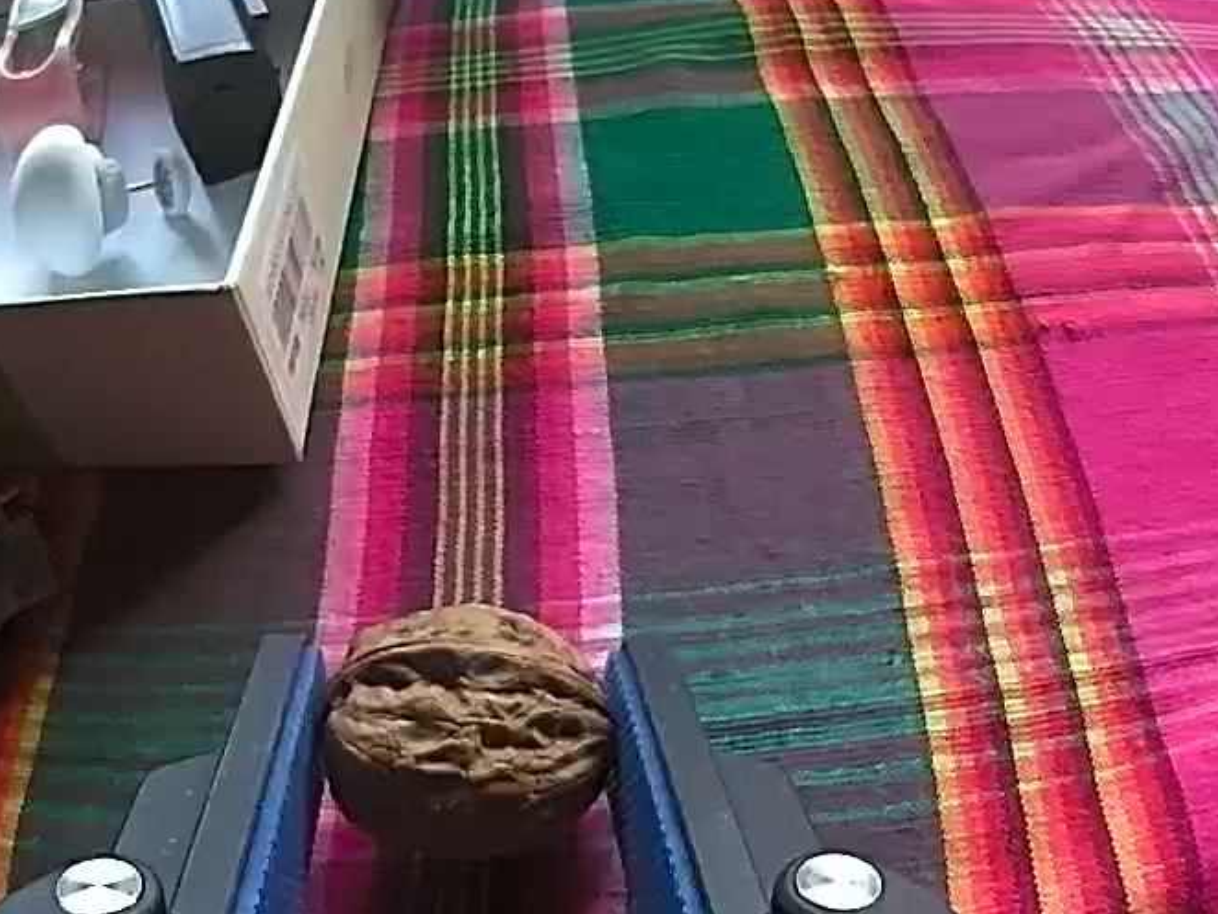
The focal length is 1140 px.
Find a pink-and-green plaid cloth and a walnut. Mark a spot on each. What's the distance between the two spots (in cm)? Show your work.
Pink-and-green plaid cloth: pixel (987, 276), depth: about 16.7 cm
Walnut: pixel (464, 716), depth: about 10.5 cm
Gap across the image: about 9.8 cm
Depth gap = 16.7 - 10.5 = 6.2 cm
Distance = sqrt(gap across the image^2 + depth gap^2) = sqrt(9.8^2 + 6.2^2) = 11.6 cm
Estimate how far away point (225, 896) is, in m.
0.078
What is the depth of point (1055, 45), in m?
0.205
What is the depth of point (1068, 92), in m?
0.195
